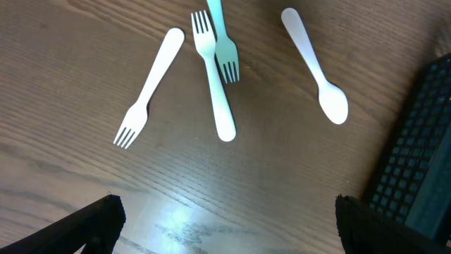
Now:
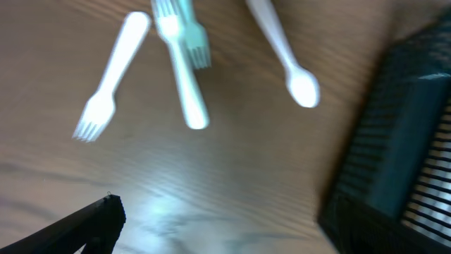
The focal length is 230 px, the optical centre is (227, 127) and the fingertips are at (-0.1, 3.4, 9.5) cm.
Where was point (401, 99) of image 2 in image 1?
[441, 119]
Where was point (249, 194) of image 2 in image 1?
[275, 209]
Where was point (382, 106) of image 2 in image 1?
[418, 126]
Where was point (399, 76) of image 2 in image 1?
[438, 95]
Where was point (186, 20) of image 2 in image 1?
[218, 36]
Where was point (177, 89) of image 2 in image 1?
[210, 100]
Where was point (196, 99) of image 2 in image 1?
[225, 112]
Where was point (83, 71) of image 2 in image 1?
[123, 83]
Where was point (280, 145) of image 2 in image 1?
[308, 161]
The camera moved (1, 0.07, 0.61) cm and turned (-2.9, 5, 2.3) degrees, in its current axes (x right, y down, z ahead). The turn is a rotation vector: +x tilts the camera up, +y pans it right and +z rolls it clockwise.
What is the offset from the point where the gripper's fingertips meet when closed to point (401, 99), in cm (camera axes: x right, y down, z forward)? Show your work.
In image 1: (441, 119)
Lens distortion: small
Without the rotation = (441, 119) rotated by (2.9, -5, -2.3) degrees = (406, 101)
Parallax in x = 406 − 401 = 5 px, too small to triangulate
Depth ≈ 23.7 cm
Right of the camera ≈ 18.2 cm
Down from the camera ≈ -2.9 cm
From the fingertips = (right, down, depth) − fingertips = (18.2, -2.9, 23.7) − (-0.1, 3.4, 9.5) = (18.3, -6.3, 14.2) cm
Between the fingers? no
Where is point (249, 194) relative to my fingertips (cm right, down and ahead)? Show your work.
In image 1: (275, 209)
Lens distortion: small
Without the rotation = (275, 209) rotated by (2.9, -5, -2.3) degrees = (257, 193)
Parallax in x = 257 − 249 = 8 px, too small to triangulate
Depth ≈ 29.1 cm
Right of the camera = (x − centre x) × depth ÷ focal length = (249 − 227) × 29.1 ÷ 230 = 2.8 cm
Down from the camera = (y − centre y) × depth ÷ focal length = (194 − 127) × 29.1 ÷ 230 = 8.5 cm
From the fingertips = (right, down, depth) − fingertips = (2.8, 8.5, 29.1) − (-0.1, 3.4, 9.5) = (2.9, 5.1, 19.6) cm
Between the fingers? no
